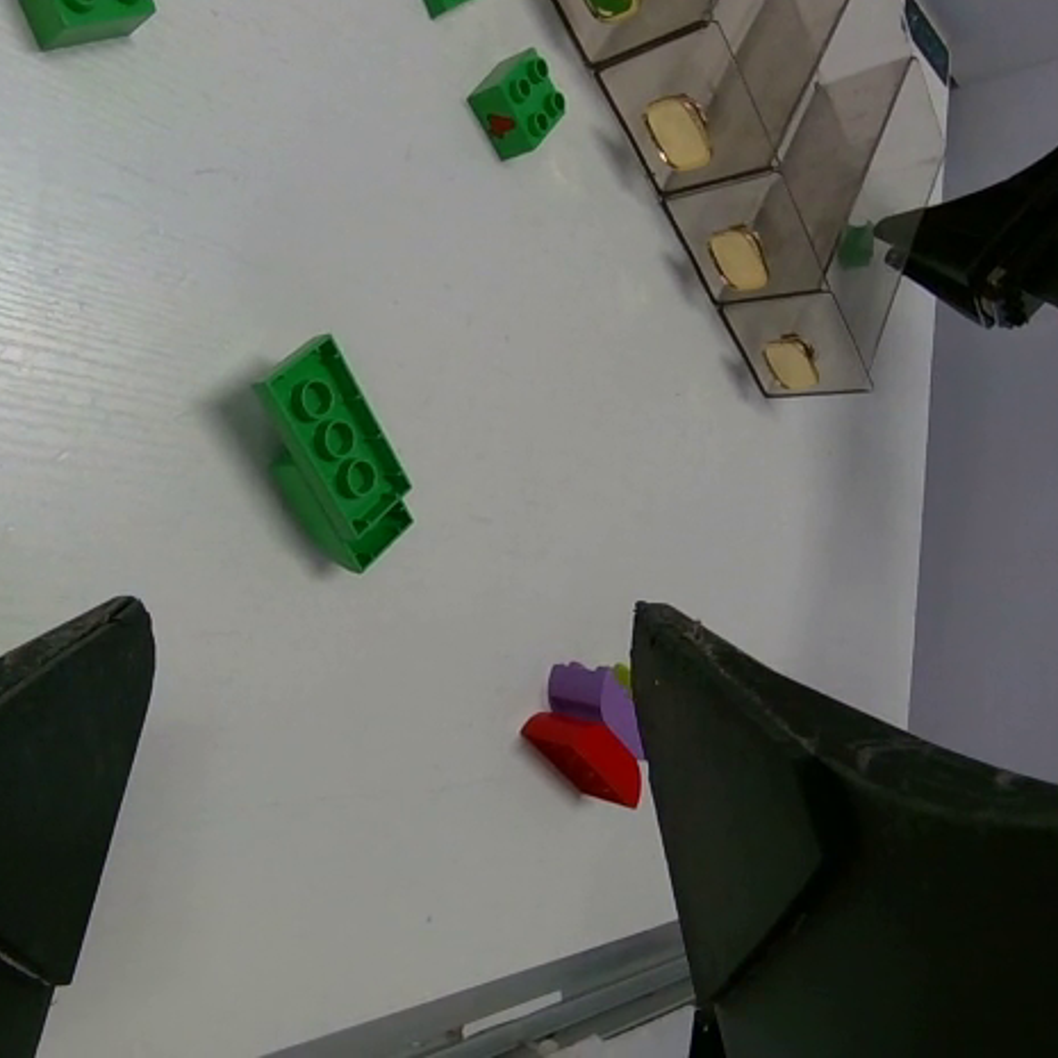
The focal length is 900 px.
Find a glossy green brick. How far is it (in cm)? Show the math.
Position in the image: (337, 444)
Endpoints: (291, 358), (378, 520)
Apparent size = sqrt((378 - 291)^2 + (520 - 358)^2) = 184 px
Real size: about 6.4 cm
Depth = focal length * real size / apparent size = 900 * 6.4 / 184 = 31.3 cm
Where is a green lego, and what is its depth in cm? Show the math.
Position in the image: (515, 103)
Endpoints: (497, 67), (540, 140)
Apparent size = sqrt((540 - 497)^2 + (140 - 67)^2) = 85 px
Real size: about 3.5 cm
Depth = focal length * real size / apparent size = 900 * 3.5 / 85 = 37.1 cm
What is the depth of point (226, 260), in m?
0.306
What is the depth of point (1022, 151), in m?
0.787
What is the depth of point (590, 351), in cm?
44.3
